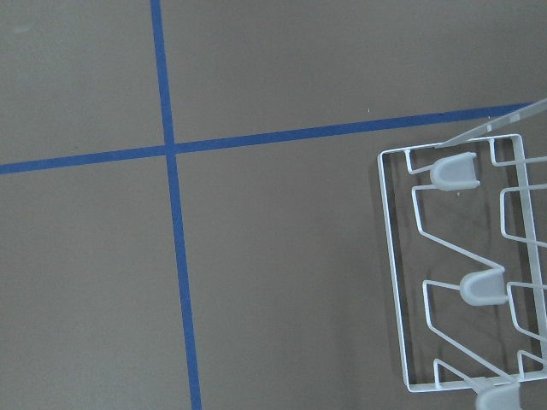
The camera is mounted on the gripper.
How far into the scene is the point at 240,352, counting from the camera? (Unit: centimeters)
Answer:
39.1 centimeters
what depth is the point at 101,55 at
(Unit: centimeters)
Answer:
40.5 centimeters
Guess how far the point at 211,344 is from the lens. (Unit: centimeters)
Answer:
39.3 centimeters
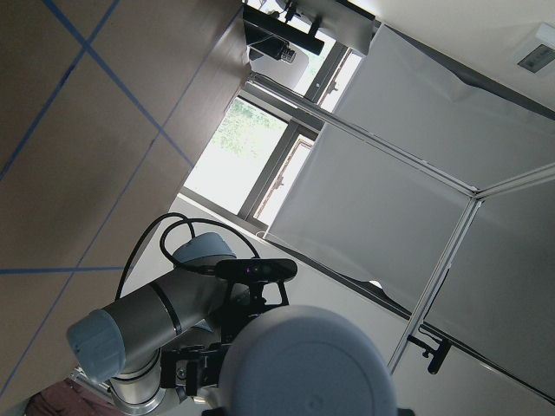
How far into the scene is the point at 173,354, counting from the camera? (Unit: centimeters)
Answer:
32.9 centimeters
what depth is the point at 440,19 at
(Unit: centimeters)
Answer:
245.0 centimeters
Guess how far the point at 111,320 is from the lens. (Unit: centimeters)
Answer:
45.7 centimeters
